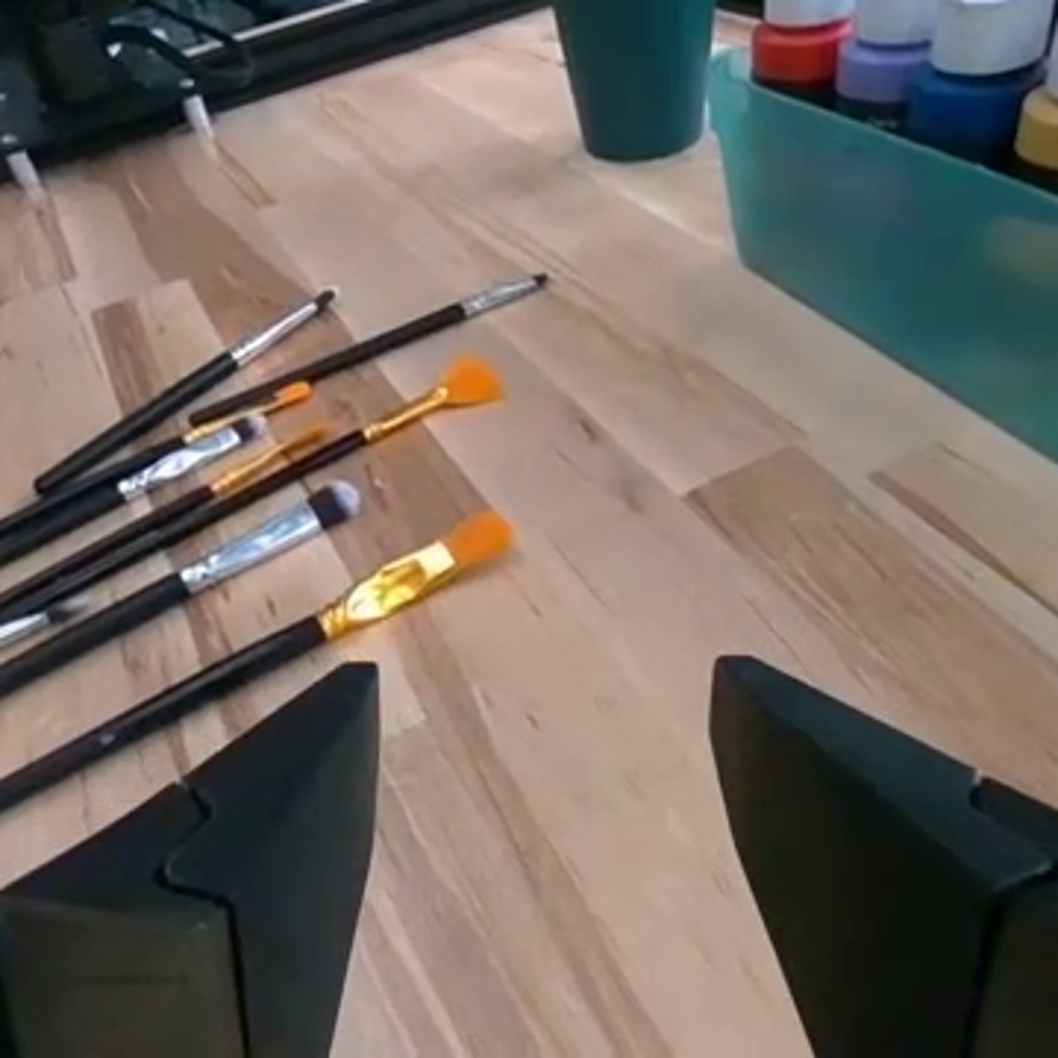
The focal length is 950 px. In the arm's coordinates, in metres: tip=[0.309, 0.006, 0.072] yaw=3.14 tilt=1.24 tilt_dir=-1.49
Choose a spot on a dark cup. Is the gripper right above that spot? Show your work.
Dark cup: at (639, 42)
Going straight down, the gripper lands at: (645, 1009)
Gap right in the image: about 0.054 m
Gap up in the image: about 0.358 m
Image right, in the arm's axes = (cos(yaw), sin(yaw)) = (cos(3.14), sin(3.14)) = (-1.000, 0.002)
Image up, in the arm's axes = (-sin(yaw), cos(yaw)) = (-0.002, -1.000)
Move = gap right * image right + gap up * image up = 0.054 * (-1.000, 0.002) + 0.358 * (-0.002, -1.000) = (-0.055, -0.358) m
New position = tip + move = (0.309, 0.006) + (-0.055, -0.358) = (0.254, -0.352) m
Distance to move = sqrt((-0.055)^2 + (-0.358)^2) = 0.362 m
Lined up (within 0.02 m)? 0.362 >= 0.02, so no
